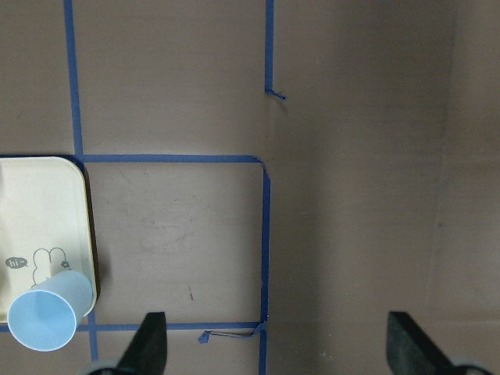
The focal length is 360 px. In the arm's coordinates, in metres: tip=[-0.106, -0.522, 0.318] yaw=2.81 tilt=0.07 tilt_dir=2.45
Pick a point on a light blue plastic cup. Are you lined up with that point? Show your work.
Light blue plastic cup: at (45, 314)
Going straight down, the gripper lands at: (247, 198)
Error right in the picture ≈ -0.263 m
Error up in the picture ≈ -0.137 m
Picture right, in the arm's axes = (cos(yaw), sin(yaw)) = (cos(2.81), sin(2.81)) = (-0.946, 0.326)
Picture up, in the arm's axes = (-sin(yaw), cos(yaw)) = (-0.326, -0.946)
Move = error right * picture right + error up * picture up = -0.263 * (-0.946, 0.326) + (-0.137) * (-0.326, -0.946) = (0.293, 0.044) m
Goal = tip + move = (-0.106, -0.522) + (0.293, 0.044) = (0.187, -0.478) m
Distance to move = sqrt(0.293^2 + 0.044^2) = 0.296 m
Lined up (within 0.02 m)? 0.296 >= 0.02, so no
